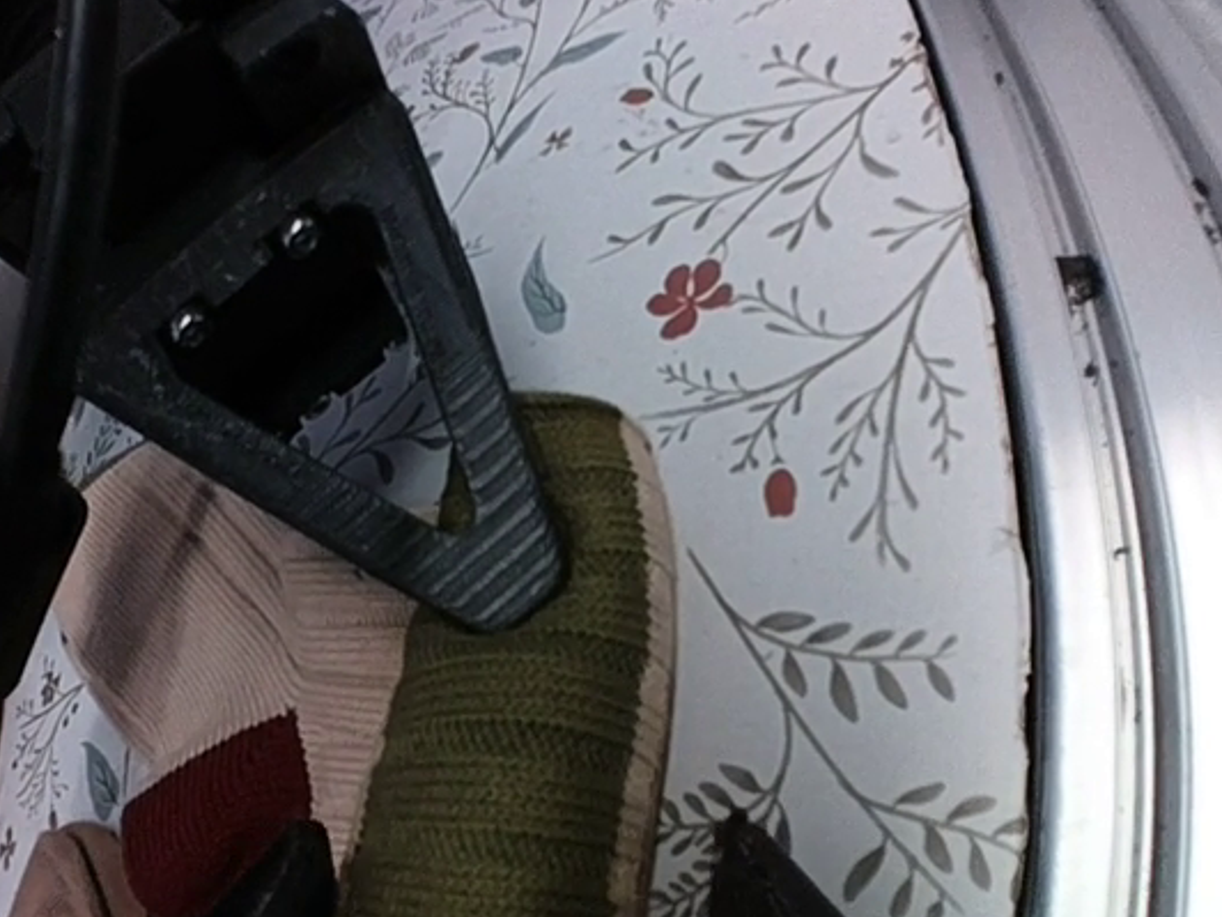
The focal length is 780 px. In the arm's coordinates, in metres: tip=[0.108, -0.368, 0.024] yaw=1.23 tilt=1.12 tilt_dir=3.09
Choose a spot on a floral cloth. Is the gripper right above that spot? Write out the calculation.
Floral cloth: pixel (687, 134)
Going straight down, the gripper lands at: (522, 863)
Offset right in the picture ≈ 0.038 m
Offset up in the picture ≈ 0.153 m
Picture right, in the arm's axes = (cos(yaw), sin(yaw)) = (cos(1.23), sin(1.23)) = (0.334, 0.942)
Picture up, in the arm's axes = (-sin(yaw), cos(yaw)) = (-0.942, 0.334)
Move = offset right × picture right + offset up × picture up = 0.038 × (0.334, 0.942) + 0.153 × (-0.942, 0.334) = (-0.131, 0.087) m
New position = tip + move = (0.108, -0.368) + (-0.131, 0.087) = (-0.023, -0.281) m
Length of the move = √((-0.131)² + 0.087²) = 0.157 m
Lined up (within 0.02 m)? 0.157 ≥ 0.02, so no
